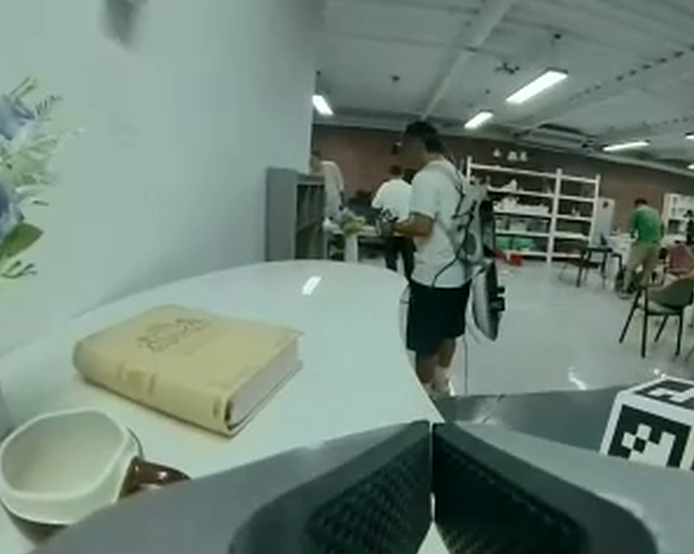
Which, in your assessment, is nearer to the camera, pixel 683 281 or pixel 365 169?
pixel 683 281

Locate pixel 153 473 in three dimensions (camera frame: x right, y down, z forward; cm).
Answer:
(-11.9, 11.6, 19.3)

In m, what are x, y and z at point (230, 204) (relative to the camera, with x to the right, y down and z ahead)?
(-0.393, -0.235, 1.165)

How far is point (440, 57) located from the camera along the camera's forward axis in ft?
10.827

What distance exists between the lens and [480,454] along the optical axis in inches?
3.12

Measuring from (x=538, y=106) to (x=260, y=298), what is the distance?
4683mm

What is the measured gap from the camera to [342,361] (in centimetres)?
46.8

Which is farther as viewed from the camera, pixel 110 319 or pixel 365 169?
pixel 365 169

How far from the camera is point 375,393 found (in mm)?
394

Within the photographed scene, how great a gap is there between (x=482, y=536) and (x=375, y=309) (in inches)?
23.47

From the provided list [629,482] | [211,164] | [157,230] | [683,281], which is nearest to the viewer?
[629,482]

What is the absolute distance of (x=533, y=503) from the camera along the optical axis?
58mm

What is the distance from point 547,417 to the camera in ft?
4.726

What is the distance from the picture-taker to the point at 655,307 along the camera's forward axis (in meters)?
2.343

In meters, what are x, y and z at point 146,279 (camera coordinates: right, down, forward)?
(-0.435, 0.009, 0.742)

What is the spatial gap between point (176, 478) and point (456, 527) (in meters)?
0.180

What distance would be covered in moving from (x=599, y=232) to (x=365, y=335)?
15.616 ft

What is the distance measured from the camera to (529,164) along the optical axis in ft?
13.533

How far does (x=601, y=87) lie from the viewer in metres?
3.118

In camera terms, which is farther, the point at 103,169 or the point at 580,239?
the point at 580,239

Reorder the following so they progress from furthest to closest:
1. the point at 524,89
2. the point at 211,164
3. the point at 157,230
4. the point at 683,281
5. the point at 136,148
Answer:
1. the point at 524,89
2. the point at 683,281
3. the point at 211,164
4. the point at 157,230
5. the point at 136,148

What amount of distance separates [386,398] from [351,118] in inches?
190.57

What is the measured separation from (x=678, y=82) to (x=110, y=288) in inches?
186.21
